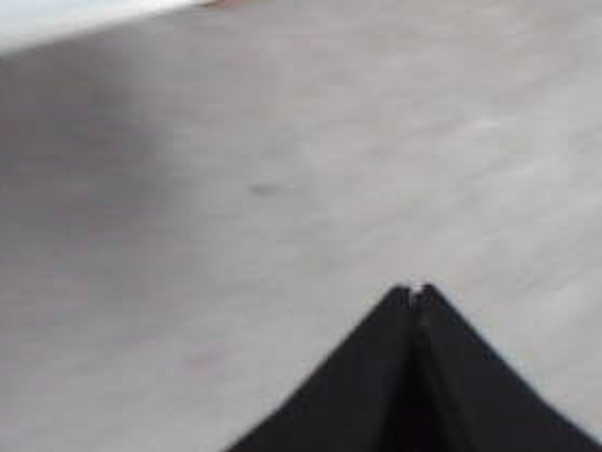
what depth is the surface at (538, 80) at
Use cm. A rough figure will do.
The photo places the surface at (538, 80) at a depth of 32 cm.
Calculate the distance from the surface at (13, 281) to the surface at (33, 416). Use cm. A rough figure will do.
The 3D distance between the surface at (13, 281) and the surface at (33, 416) comes to 3 cm.
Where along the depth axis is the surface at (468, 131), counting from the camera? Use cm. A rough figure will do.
The photo places the surface at (468, 131) at a depth of 31 cm.
